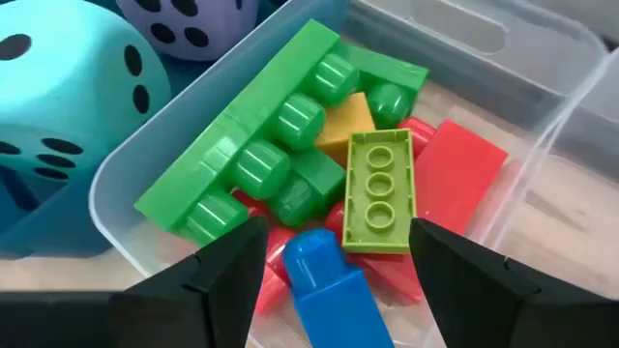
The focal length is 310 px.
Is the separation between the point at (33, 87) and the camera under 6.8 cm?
No

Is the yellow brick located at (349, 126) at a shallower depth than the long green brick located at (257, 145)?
No

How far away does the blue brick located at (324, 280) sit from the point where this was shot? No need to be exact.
Approx. 14 cm

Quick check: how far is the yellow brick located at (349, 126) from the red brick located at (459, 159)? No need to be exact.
Approx. 6 cm

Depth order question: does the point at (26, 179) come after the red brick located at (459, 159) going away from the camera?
Yes

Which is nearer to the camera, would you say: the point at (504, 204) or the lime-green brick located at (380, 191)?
The lime-green brick located at (380, 191)

